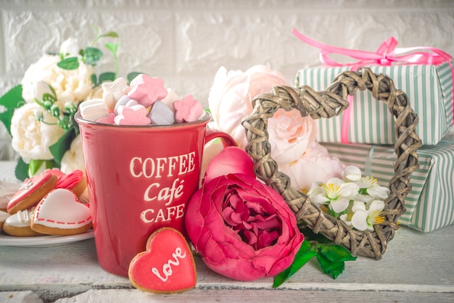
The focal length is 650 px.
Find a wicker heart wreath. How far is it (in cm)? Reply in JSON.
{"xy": [327, 111], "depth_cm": 48.2}
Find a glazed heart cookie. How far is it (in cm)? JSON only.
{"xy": [164, 264], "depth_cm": 44.5}
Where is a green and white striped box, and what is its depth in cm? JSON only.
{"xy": [422, 181], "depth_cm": 54.5}
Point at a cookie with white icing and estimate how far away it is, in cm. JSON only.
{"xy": [61, 214], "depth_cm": 49.0}
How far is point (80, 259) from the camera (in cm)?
49.1
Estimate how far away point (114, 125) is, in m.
0.43
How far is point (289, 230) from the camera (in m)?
0.46
